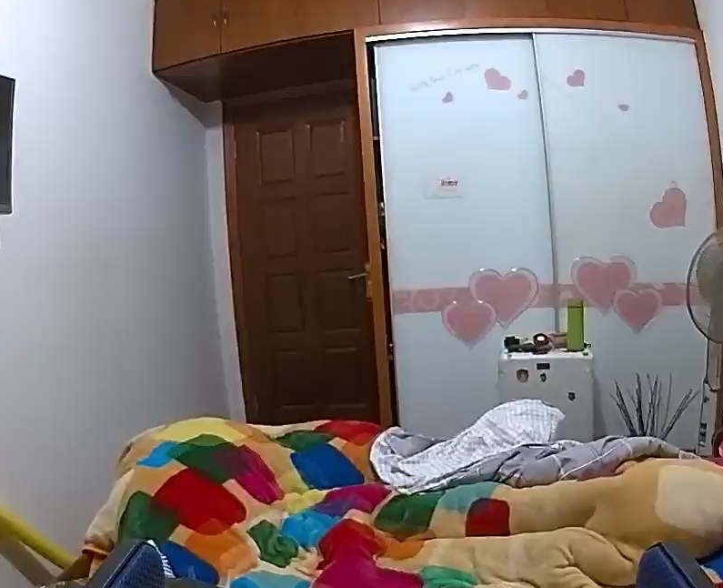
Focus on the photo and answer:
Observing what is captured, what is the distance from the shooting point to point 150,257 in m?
2.44

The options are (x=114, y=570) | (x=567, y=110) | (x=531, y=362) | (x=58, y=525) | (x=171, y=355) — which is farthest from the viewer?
(x=171, y=355)

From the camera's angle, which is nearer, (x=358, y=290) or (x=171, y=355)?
(x=171, y=355)

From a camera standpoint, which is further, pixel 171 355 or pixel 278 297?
pixel 278 297

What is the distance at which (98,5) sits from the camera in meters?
1.96

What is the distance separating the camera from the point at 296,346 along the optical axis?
10.114 feet

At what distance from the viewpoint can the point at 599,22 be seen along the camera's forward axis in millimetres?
2110

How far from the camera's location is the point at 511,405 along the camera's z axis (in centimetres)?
130.2

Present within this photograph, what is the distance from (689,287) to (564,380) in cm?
57.0

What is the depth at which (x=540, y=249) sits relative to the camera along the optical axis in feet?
7.38

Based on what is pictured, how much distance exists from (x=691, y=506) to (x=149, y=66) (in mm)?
2716

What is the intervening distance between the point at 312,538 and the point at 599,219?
1.81 metres

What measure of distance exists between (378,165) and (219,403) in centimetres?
157.9

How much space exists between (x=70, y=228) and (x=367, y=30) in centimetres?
145.9

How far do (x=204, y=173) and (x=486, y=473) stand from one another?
2555 millimetres

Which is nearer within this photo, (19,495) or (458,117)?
(19,495)

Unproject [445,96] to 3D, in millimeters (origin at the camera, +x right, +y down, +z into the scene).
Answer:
(343, -855, 2297)

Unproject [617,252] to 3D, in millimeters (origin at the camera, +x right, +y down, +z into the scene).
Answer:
(1056, -202, 2177)

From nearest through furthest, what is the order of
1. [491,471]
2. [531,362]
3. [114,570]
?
1. [114,570]
2. [491,471]
3. [531,362]

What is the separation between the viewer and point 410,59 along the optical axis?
7.601ft

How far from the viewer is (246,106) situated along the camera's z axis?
10.084 ft

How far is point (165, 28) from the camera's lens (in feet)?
8.04

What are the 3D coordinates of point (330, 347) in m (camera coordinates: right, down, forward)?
(-0.168, 0.287, 3.042)
